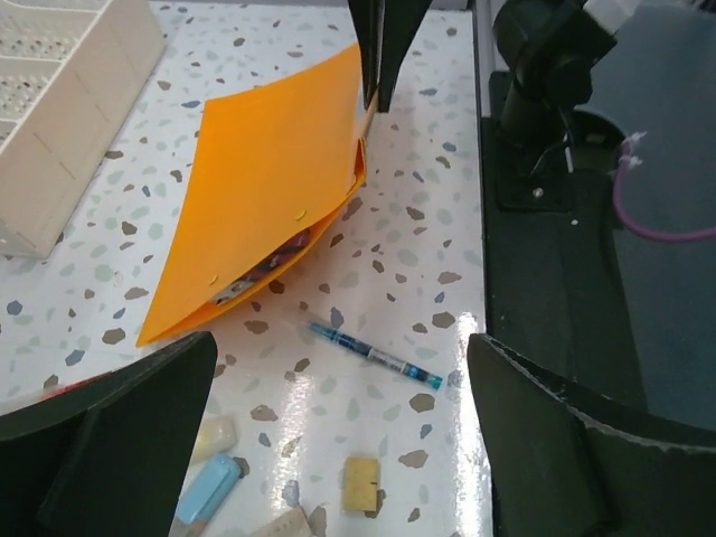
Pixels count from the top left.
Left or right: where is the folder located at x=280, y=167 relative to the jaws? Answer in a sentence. Relative to the gripper, the folder located at x=280, y=167 is on the left.
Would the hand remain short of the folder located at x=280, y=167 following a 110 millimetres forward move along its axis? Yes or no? Yes
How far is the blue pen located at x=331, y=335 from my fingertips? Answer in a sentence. The blue pen located at x=331, y=335 is located 20.4 centimetres from the end effector's fingertips.
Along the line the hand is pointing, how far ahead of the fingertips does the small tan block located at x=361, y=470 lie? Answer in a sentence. For the fingertips to be even with the small tan block located at x=361, y=470, the arm must advance 1.6 centimetres.
